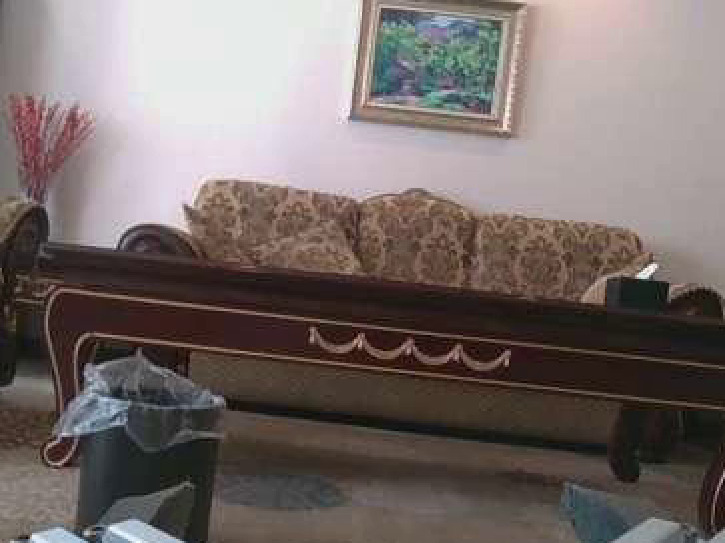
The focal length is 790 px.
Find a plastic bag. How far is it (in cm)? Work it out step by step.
Position in the image: (162, 410)
Opposite edges: (80, 393), (220, 415)
Apparent size = sqrt((220 - 80)^2 + (415 - 393)^2) = 142 px
True size: about 22.0 cm
Depth = focal length * true size / apparent size = 790 * 22.0 / 142 = 122.4 cm
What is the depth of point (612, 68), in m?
3.812
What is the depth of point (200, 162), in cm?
389.3
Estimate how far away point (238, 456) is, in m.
2.144
